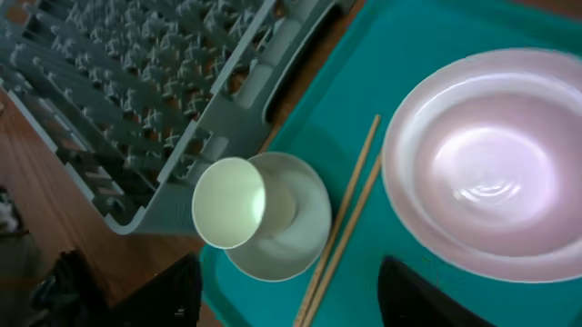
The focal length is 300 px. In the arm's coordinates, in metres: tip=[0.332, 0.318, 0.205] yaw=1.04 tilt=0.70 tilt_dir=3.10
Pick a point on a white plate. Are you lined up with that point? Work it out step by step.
White plate: at (405, 222)
Where the gripper would land if lowered vertically: (369, 234)
Gap right in the image ≈ 0.034 m
Gap up in the image ≈ 0.012 m
Image right, in the arm's axes = (cos(yaw), sin(yaw)) = (cos(1.04), sin(1.04)) = (0.506, 0.862)
Image up, in the arm's axes = (-sin(yaw), cos(yaw)) = (-0.862, 0.506)
Move = gap right × image right + gap up × image up = 0.034 × (0.506, 0.862) + 0.012 × (-0.862, 0.506) = (0.007, 0.035) m
Goal = tip + move = (0.332, 0.318) + (0.007, 0.035) = (0.339, 0.353) m
Length of the move = √(0.007² + 0.035²) = 0.036 m
Lined up (within 0.02 m)? 0.036 ≥ 0.02, so no
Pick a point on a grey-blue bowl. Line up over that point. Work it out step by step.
Grey-blue bowl: at (300, 241)
Where the gripper would land if lowered vertically: (369, 234)
Gap right in the image ≈ -0.069 m
Gap up in the image ≈ -0.009 m
Image right, in the arm's axes = (cos(yaw), sin(yaw)) = (cos(1.04), sin(1.04)) = (0.506, 0.862)
Image up, in the arm's axes = (-sin(yaw), cos(yaw)) = (-0.862, 0.506)
Move = gap right × image right + gap up × image up = -0.069 × (0.506, 0.862) + (-0.009) × (-0.862, 0.506) = (-0.027, -0.064) m
Goal = tip + move = (0.332, 0.318) + (-0.027, -0.064) = (0.305, 0.254) m
Length of the move = √((-0.027)² + (-0.064)²) = 0.069 m
Already lined up (within 0.02 m)? 0.069 ≥ 0.02, so no
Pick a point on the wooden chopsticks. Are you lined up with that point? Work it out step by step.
Wooden chopsticks: at (350, 218)
Where the gripper would land if lowered vertically: (369, 234)
Gap right in the image ≈ -0.017 m
Gap up in the image ≈ 0.015 m
Image right, in the arm's axes = (cos(yaw), sin(yaw)) = (cos(1.04), sin(1.04)) = (0.506, 0.862)
Image up, in the arm's axes = (-sin(yaw), cos(yaw)) = (-0.862, 0.506)
Move = gap right × image right + gap up × image up = -0.017 × (0.506, 0.862) + 0.015 × (-0.862, 0.506) = (-0.022, -0.007) m
Goal = tip + move = (0.332, 0.318) + (-0.022, -0.007) = (0.310, 0.311) m
Length of the move = √((-0.022)² + (-0.007)²) = 0.023 m
Lined up (within 0.02 m)? 0.023 ≥ 0.02, so no
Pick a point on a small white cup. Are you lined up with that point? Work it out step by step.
Small white cup: at (229, 202)
Where the gripper would land if lowered vertically: (369, 234)
Gap right in the image ≈ -0.105 m
Gap up in the image ≈ 0.028 m
Image right, in the arm's axes = (cos(yaw), sin(yaw)) = (cos(1.04), sin(1.04)) = (0.506, 0.862)
Image up, in the arm's axes = (-sin(yaw), cos(yaw)) = (-0.862, 0.506)
Move = gap right × image right + gap up × image up = -0.105 × (0.506, 0.862) + 0.028 × (-0.862, 0.506) = (-0.077, -0.076) m
Goal = tip + move = (0.332, 0.318) + (-0.077, -0.076) = (0.255, 0.242) m
Length of the move = √((-0.077)² + (-0.076)²) = 0.108 m
Lined up (within 0.02 m)? 0.108 ≥ 0.02, so no
